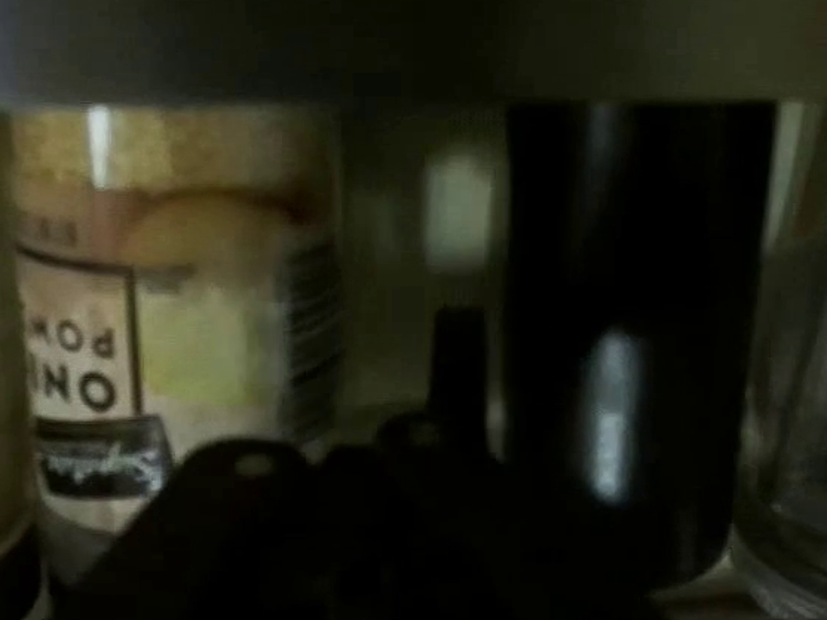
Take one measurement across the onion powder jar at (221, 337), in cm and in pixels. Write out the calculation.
Real size ≈ 4.0 cm
Opposite edges: (26, 347), (342, 332)
Size in the image = √((342 - 26)² + (347 - 332)²) = 316 px
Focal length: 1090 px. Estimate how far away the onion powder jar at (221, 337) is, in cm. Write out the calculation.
Depth = focal length · real size / size in the image = 1090 · 4.0 / 316 = 13.8 cm
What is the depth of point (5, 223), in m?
0.140
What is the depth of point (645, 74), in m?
0.100
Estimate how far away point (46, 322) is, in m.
0.137
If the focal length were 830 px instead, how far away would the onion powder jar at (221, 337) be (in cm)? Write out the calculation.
Depth = focal length · real size / size in the image = 830 · 4.0 / 316 = 10.5 cm
